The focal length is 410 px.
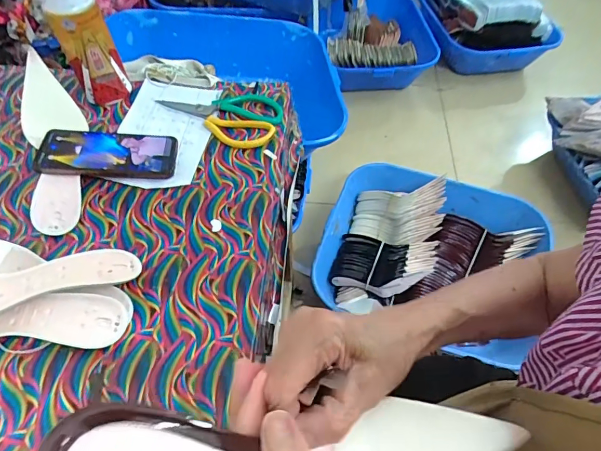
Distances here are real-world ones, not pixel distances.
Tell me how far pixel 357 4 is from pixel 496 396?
1704 mm

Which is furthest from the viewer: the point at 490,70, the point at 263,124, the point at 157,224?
the point at 490,70

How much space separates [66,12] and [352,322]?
0.516 m

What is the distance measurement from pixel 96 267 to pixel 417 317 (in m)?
0.321

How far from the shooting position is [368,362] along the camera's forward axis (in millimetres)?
244

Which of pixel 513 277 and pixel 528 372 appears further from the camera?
pixel 513 277

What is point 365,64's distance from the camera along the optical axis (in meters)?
1.589

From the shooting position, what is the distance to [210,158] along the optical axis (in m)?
0.554

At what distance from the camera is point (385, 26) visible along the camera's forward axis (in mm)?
1928

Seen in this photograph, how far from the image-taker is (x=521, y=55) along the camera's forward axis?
1.929 meters

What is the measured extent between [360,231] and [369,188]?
0.147 meters

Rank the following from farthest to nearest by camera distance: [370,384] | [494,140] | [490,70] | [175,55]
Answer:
[490,70] > [494,140] > [175,55] > [370,384]

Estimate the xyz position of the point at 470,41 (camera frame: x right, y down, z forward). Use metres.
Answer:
(0.779, -0.843, 1.854)

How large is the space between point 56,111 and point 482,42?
1868 millimetres

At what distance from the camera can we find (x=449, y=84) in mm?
1913

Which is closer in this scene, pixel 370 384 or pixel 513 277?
pixel 370 384

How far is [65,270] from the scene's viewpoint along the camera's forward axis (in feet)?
1.350

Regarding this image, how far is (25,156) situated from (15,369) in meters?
0.289

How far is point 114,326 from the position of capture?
16.14 inches

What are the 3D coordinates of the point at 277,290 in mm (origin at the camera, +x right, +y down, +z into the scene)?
(-30, 85, 537)

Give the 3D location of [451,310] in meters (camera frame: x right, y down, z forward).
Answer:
(0.118, 0.066, 0.321)

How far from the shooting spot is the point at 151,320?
42.5 cm

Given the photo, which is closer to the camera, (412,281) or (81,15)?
(81,15)
